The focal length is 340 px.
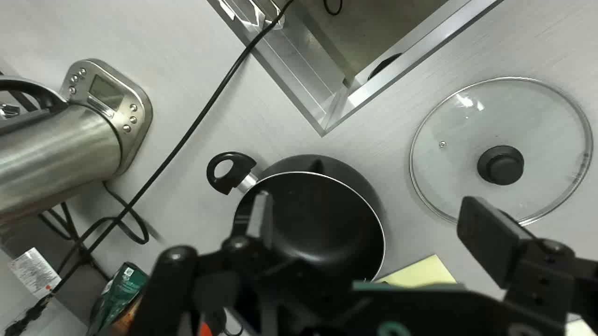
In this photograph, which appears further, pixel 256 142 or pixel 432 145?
pixel 256 142

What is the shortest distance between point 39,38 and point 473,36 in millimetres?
719

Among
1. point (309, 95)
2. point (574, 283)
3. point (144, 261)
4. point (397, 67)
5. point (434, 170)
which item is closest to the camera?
point (574, 283)

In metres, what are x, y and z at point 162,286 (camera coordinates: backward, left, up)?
(-0.093, 0.038, -0.032)

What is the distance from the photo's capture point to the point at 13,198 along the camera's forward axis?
49.0 centimetres

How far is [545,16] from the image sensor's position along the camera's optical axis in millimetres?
446

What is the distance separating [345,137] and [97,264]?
69.3 cm

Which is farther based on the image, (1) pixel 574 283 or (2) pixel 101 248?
(2) pixel 101 248

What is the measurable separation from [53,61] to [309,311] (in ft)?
2.452

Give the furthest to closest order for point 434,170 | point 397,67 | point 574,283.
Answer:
point 434,170 > point 397,67 > point 574,283

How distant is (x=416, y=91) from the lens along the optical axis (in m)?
0.519

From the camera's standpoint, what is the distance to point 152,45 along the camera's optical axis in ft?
1.883

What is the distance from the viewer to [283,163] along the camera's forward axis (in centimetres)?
55.1

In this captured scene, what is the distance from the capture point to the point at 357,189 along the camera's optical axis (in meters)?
0.485

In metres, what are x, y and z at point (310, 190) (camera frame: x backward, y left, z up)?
(-0.609, -0.018, -0.038)

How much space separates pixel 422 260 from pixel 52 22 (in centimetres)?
78.3

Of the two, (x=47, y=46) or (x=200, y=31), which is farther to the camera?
(x=47, y=46)

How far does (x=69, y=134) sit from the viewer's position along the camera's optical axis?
550 mm

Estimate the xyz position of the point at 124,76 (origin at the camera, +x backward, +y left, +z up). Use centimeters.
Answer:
(-60.5, 31.1, 16.4)

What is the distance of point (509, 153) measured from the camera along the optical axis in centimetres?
47.6

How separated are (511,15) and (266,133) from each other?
394 mm

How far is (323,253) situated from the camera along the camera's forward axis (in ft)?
2.171

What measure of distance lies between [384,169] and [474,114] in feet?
0.525
